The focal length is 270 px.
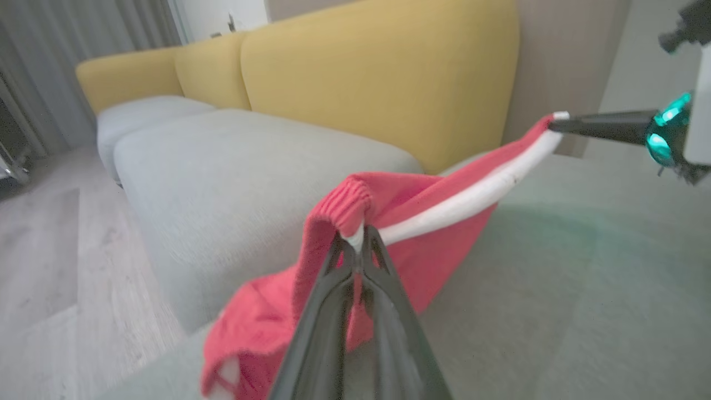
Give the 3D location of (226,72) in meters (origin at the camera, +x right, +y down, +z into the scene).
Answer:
(-0.644, -0.701, 1.336)

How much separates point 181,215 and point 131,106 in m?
1.775

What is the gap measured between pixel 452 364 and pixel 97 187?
2.011 metres

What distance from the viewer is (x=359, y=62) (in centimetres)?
72.3

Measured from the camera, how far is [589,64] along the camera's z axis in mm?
623

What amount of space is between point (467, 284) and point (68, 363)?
92.2cm

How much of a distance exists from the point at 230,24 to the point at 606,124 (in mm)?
2208

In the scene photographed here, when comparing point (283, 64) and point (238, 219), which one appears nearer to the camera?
point (238, 219)

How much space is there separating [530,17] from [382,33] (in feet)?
1.262

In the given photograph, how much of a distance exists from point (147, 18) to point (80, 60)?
69.5cm

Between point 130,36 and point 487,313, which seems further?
point 130,36

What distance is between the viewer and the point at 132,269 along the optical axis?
87.3cm

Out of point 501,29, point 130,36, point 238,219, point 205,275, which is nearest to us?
point 205,275

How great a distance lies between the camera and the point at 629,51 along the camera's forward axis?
2.357ft

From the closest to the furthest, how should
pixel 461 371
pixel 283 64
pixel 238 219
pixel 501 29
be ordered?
1. pixel 461 371
2. pixel 238 219
3. pixel 501 29
4. pixel 283 64

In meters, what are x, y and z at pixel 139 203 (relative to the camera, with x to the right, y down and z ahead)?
(-0.461, -0.020, 0.568)

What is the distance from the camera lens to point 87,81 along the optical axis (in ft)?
5.707

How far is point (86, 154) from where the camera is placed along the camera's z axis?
6.734 feet

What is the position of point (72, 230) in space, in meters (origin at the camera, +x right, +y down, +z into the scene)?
(-1.221, 0.075, 1.116)

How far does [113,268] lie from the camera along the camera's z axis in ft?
2.908

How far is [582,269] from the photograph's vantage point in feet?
0.801

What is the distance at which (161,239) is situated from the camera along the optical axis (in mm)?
440
